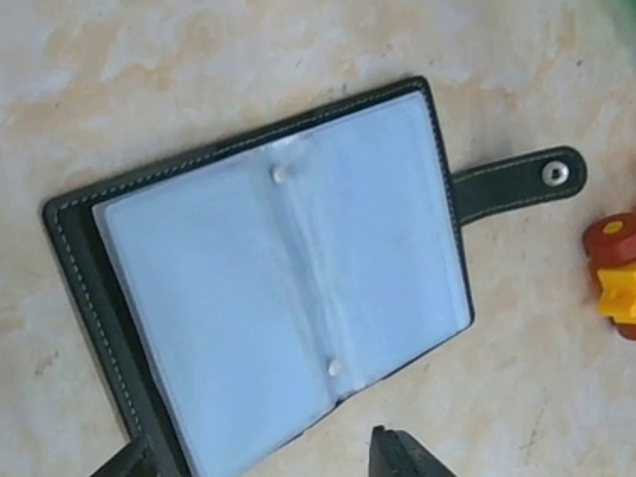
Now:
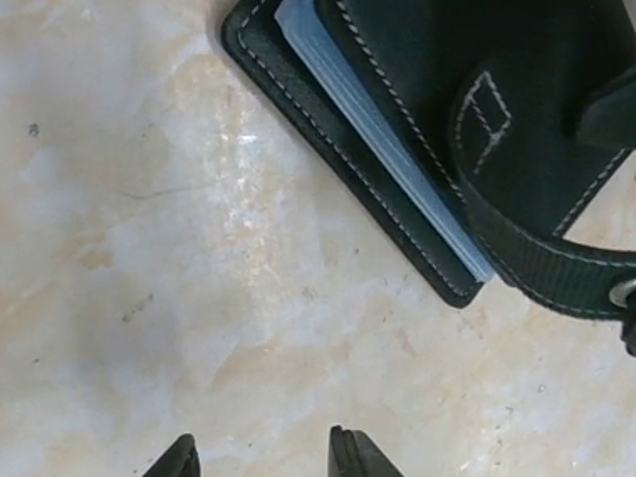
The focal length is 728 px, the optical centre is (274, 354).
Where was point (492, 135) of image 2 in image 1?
moved
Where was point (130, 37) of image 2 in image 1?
[27, 160]
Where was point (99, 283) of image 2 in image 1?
[14, 343]
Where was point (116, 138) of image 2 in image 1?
[22, 232]
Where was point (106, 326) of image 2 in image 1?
[22, 379]
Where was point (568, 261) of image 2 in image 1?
moved
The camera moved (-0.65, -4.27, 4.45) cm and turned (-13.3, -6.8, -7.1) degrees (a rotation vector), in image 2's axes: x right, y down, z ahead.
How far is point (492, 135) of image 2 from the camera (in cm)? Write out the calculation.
In image 1: it moved, so can't triangulate
Depth ≈ 17.0 cm
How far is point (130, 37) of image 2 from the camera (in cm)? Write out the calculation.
In image 1: (27, 160)
Lens distortion: small
With the camera's turn undone = (27, 160) rotated by (13.3, 6.8, 7.1) degrees = (139, -53)
Shift in y = -53 - 37 = -90 px
Pixels from centre = -53 - 354 = -407 px
Depth = (focal length × move down - pixels from centre × move ahead) / shift = (728 × (-4.27) - (-407) × 4.45) / (-90) = (-3108.56 - (-1811.15)) / (-90) = -1297.41 / (-90) = 14.4 cm
